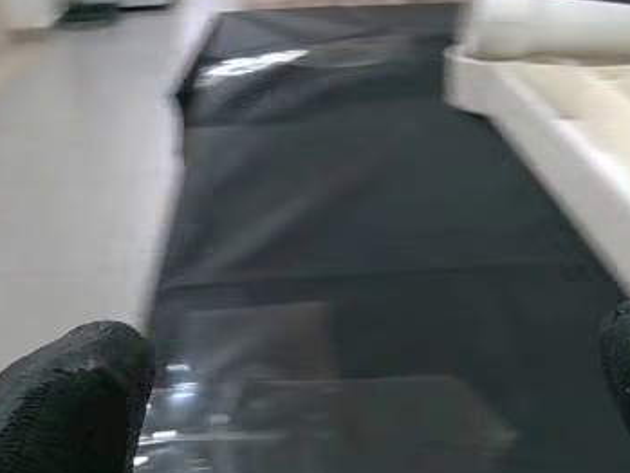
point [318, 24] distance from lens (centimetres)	75
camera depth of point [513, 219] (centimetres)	37
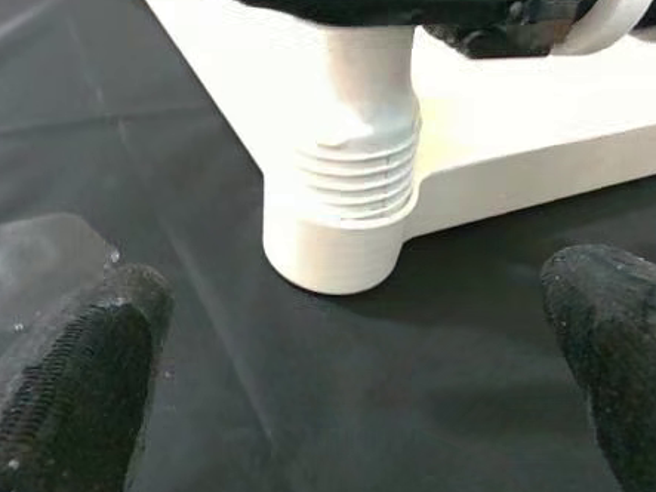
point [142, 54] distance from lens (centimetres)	38
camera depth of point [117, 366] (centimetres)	8
